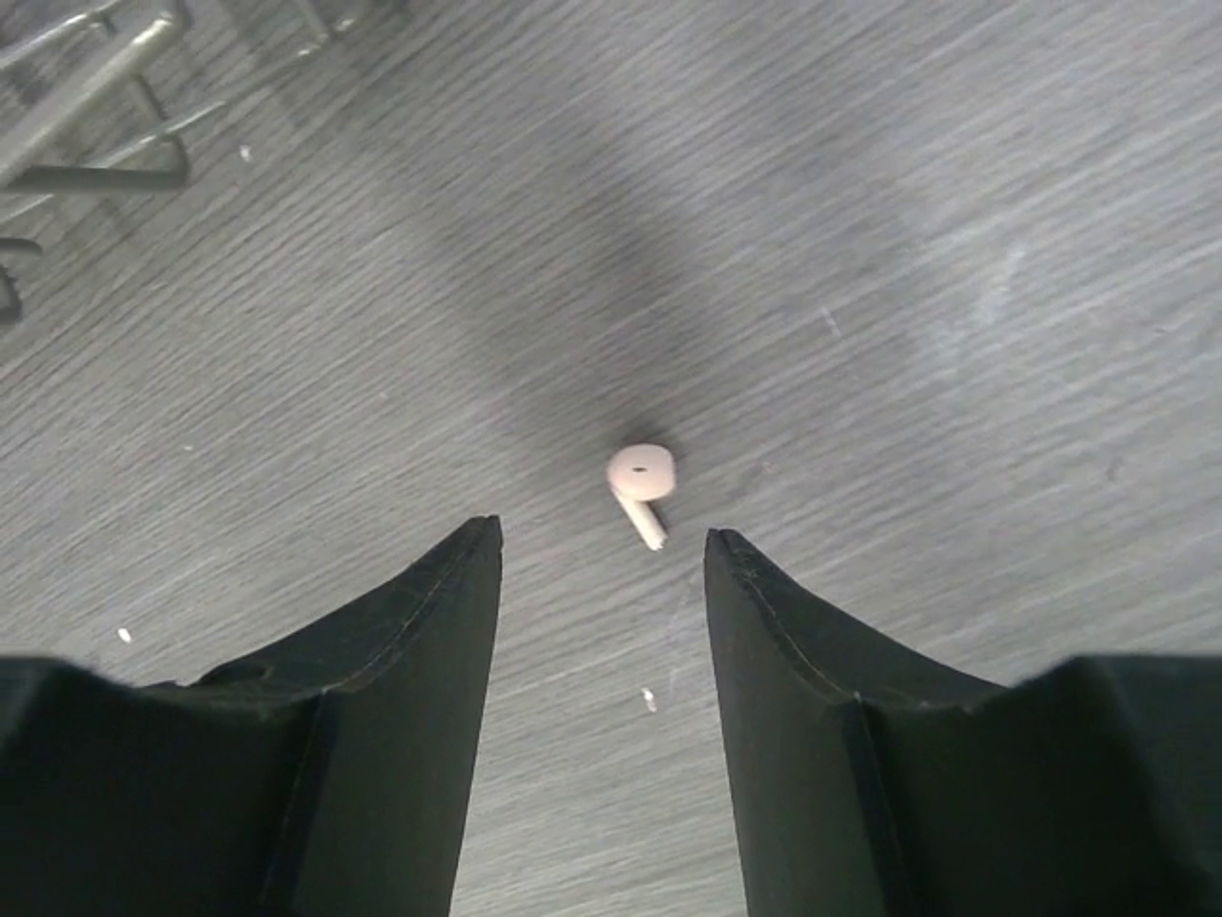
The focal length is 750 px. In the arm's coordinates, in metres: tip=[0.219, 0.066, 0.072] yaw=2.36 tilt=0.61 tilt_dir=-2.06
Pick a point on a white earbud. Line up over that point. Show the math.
White earbud: at (642, 469)
Where the gripper would land: (641, 472)
Error right in the image ≈ 0.000 m
Error up in the image ≈ 0.001 m
Image right, in the arm's axes = (cos(yaw), sin(yaw)) = (cos(2.36), sin(2.36)) = (-0.710, 0.704)
Image up, in the arm's axes = (-sin(yaw), cos(yaw)) = (-0.704, -0.710)
Move = error right * image right + error up * image up = 0.000 * (-0.710, 0.704) + 0.001 * (-0.704, -0.710) = (-0.001, -0.001) m
New position = tip + move = (0.219, 0.066) + (-0.001, -0.001) = (0.218, 0.065) m
Length of the move = sqrt((-0.001)^2 + (-0.001)^2) = 0.001 m
Lined up before the move (within 0.02 m)? 0.001 < 0.02, so yes
